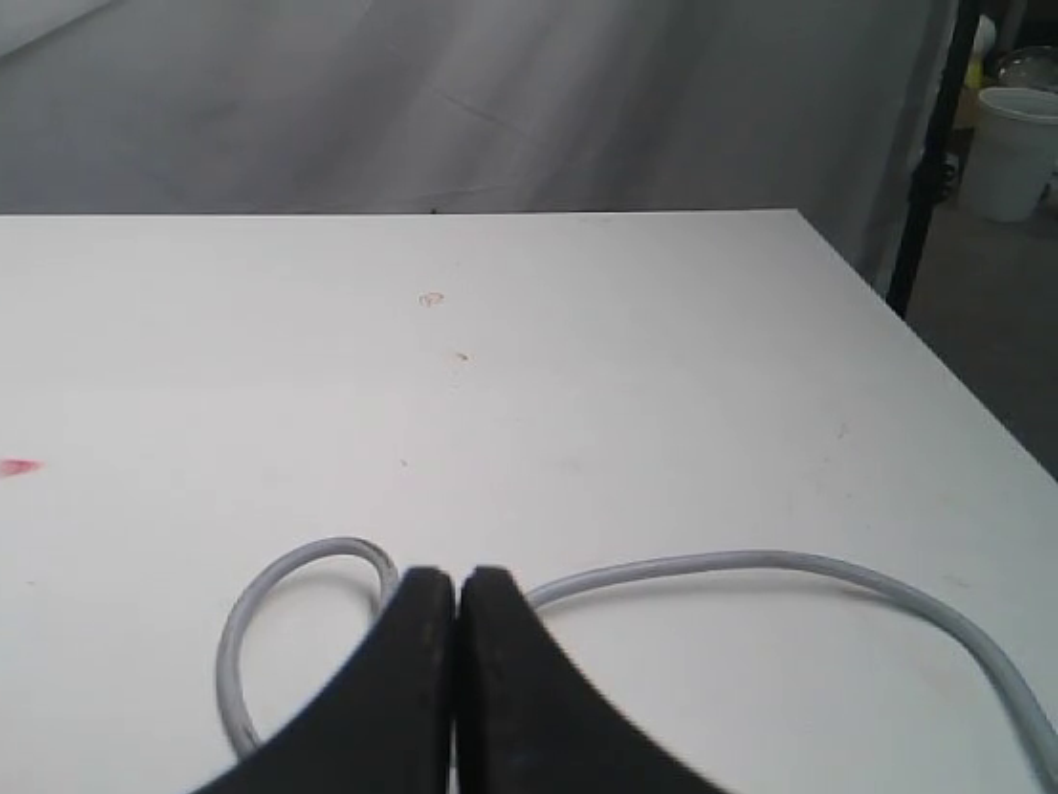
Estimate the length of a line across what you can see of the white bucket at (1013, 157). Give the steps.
Physical size ≈ 34.9 cm
Edges: (1000, 221), (1026, 88)
Size in pixels = √((1026 - 1000)² + (221 - 88)²) = 136 px
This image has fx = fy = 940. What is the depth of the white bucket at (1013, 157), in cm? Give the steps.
Depth = focal length × physical size / size in pixels = 940 × 34.9 / 136 = 241.2 cm
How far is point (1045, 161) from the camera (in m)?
2.345
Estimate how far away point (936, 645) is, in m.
0.352
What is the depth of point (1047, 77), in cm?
261.7
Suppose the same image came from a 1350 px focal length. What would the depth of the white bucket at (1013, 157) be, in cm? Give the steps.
Depth = focal length × physical size / size in pixels = 1350 × 34.9 / 136 = 346.4 cm
